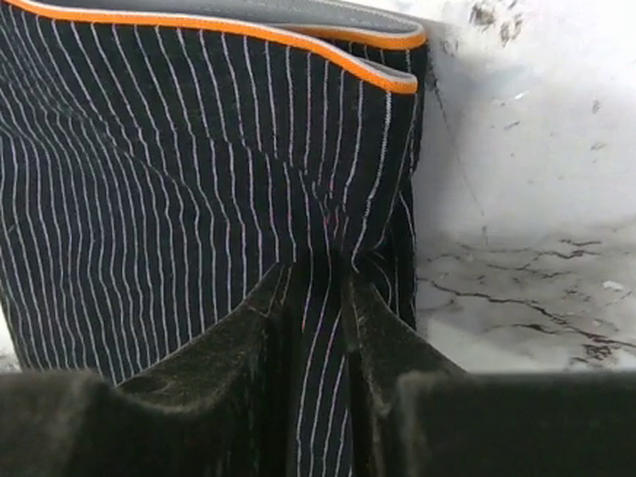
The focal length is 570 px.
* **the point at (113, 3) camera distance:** 5.4 inches
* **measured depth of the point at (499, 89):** 4.4 inches
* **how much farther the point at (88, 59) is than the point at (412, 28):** 1.3 inches
